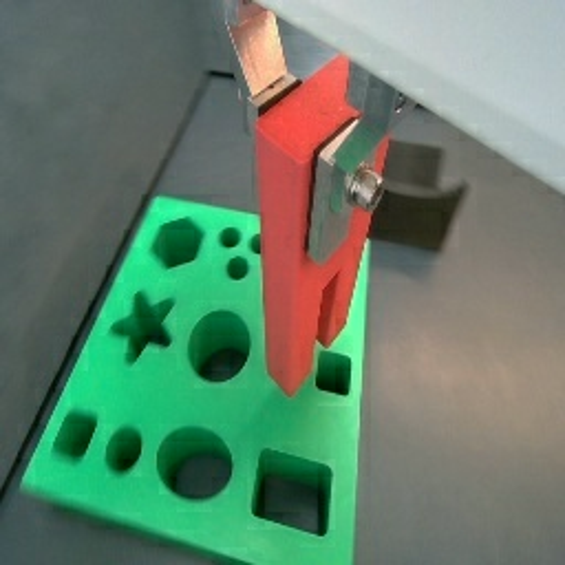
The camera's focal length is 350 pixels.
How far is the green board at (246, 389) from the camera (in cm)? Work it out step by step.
Physical span ≈ 23.1 cm
Edges: (89, 337), (359, 427)
Span in the image = √((359 - 89)² + (427 - 337)²) = 285 px
Distance from the camera = focal length · physical span / span in the image = 350 · 23.1 / 285 = 28.4 cm
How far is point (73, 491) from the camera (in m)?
0.239
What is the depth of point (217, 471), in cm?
29.0
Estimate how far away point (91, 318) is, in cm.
36.5
